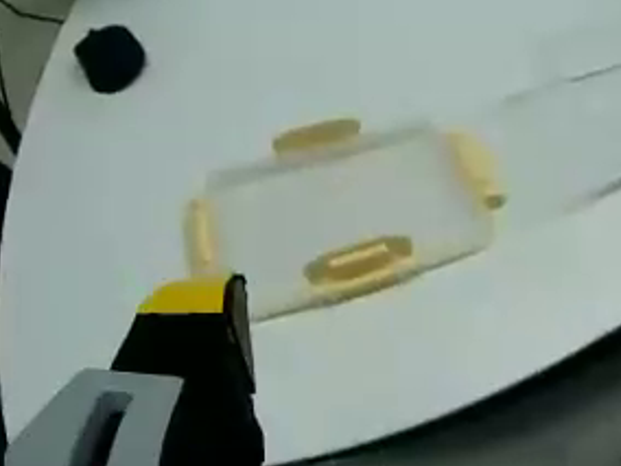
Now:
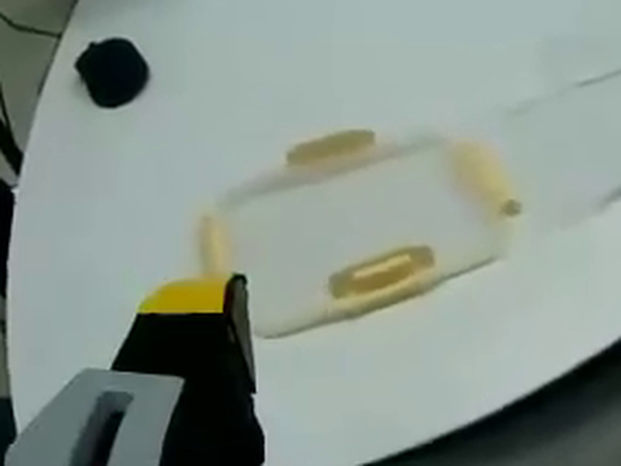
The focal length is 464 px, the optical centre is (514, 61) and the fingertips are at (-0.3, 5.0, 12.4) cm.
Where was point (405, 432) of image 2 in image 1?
[377, 421]
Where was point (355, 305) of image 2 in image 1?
[333, 292]
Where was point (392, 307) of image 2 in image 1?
[372, 295]
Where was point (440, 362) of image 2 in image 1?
[418, 351]
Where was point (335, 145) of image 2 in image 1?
[322, 134]
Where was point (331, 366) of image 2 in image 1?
[308, 353]
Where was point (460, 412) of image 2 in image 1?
[437, 402]
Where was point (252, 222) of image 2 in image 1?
[237, 208]
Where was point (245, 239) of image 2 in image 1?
[229, 225]
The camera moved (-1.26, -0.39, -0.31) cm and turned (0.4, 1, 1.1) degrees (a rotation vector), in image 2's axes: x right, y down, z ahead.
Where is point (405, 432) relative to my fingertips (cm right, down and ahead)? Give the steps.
Same point in image 1: (377, 421)
Lens distortion: too large to triangulate
Depth by eye ≈ 17.0 cm
Right of the camera ≈ -5.4 cm
Down from the camera ≈ 18.4 cm
Offset = (right, down, depth) - fingertips = (-5.4, 18.4, 17.0) - (-0.3, 5.0, 12.4) = (-5.1, 13.4, 4.6) cm
If I closed now, would that point be between the fingertips? no
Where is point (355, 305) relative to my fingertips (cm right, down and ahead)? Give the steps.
Same point in image 1: (333, 292)
Lens distortion: too large to triangulate
Depth by eye ≈ 21.4 cm
Right of the camera ≈ -8.6 cm
Down from the camera ≈ 13.1 cm
Offset = (right, down, depth) - fingertips = (-8.6, 13.1, 21.4) - (-0.3, 5.0, 12.4) = (-8.3, 8.1, 9.0) cm
If I closed now, would that point be between the fingertips? no
